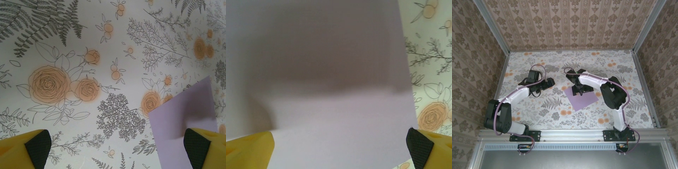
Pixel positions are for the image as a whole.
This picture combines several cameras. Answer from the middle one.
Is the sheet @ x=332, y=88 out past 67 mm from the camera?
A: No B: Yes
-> B
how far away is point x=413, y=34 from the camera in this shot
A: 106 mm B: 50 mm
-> A
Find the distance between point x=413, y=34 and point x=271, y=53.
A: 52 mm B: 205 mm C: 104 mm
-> C
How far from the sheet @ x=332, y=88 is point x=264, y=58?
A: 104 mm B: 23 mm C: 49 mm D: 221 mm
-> C
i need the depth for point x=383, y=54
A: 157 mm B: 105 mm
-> B
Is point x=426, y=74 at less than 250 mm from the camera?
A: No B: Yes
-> B
